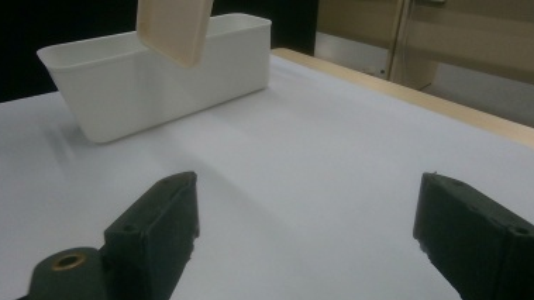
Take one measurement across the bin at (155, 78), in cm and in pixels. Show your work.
Actual span ≈ 25.6 cm
Edges: (62, 96), (268, 60)
Span in the image = √((268 − 62)² + (96 − 60)²) = 209 px
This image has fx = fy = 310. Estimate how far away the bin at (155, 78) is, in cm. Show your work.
Depth = focal length × actual span / span in the image = 310 × 25.6 / 209 = 38.0 cm
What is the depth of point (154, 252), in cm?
6.7
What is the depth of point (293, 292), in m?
0.20
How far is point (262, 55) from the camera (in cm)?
42.9
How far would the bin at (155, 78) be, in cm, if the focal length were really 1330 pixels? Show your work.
Depth = focal length × actual span / span in the image = 1330 × 25.6 / 209 = 162.9 cm
